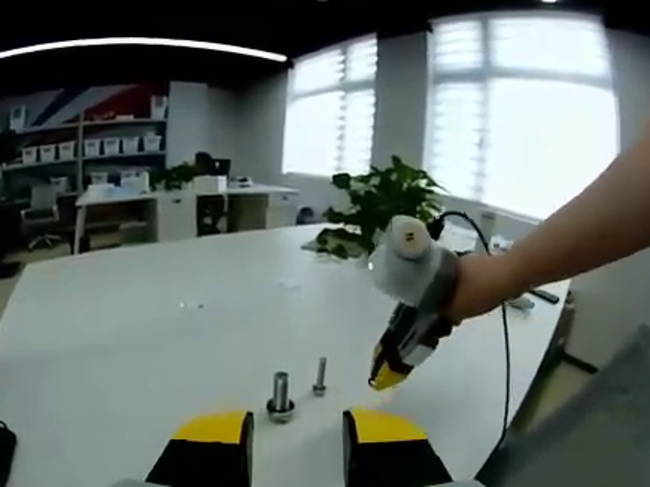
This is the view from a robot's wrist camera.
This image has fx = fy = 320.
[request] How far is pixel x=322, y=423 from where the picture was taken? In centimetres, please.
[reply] Close to 35.3 cm.
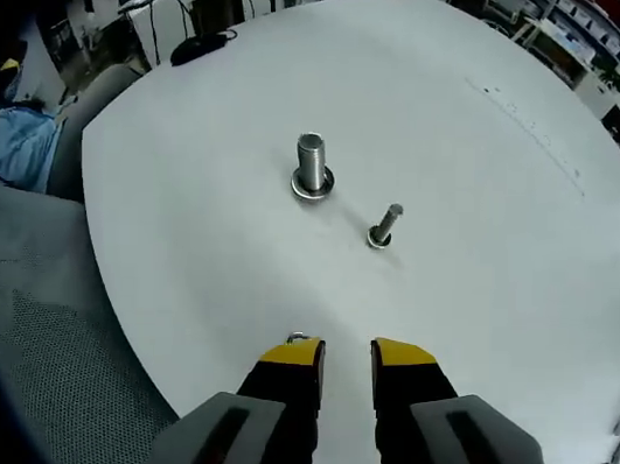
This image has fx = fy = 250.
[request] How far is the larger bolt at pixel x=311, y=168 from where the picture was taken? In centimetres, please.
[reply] Close to 17.5 cm.
